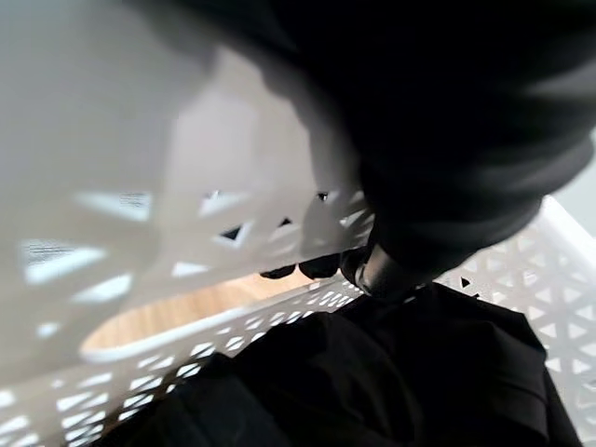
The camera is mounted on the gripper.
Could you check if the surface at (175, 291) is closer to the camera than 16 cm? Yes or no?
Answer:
Yes
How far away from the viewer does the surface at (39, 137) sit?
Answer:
3.5 cm
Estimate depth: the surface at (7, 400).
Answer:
6.5 cm
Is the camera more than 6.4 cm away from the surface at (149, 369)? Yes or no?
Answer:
Yes
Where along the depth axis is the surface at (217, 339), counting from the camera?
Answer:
10.8 cm
